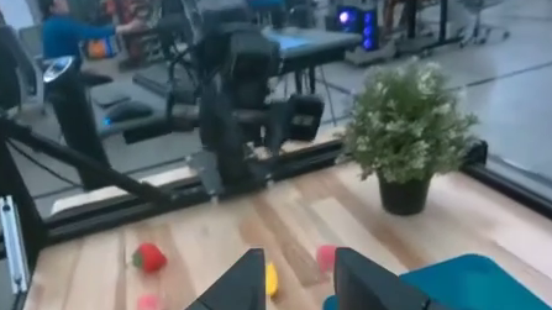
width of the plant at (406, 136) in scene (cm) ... 14.7
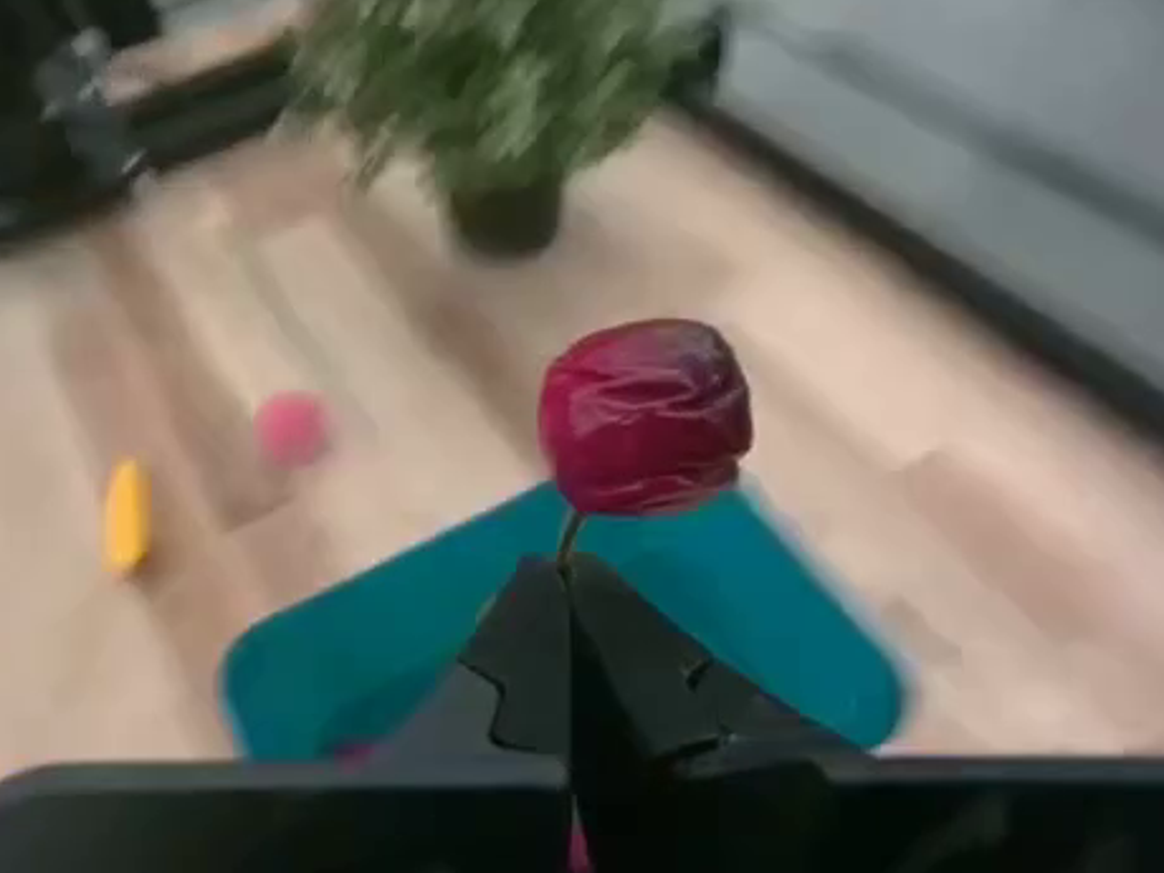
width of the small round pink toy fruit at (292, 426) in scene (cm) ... 3.4
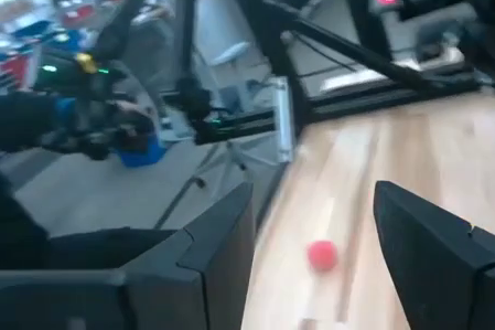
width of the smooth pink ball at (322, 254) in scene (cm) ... 3.2
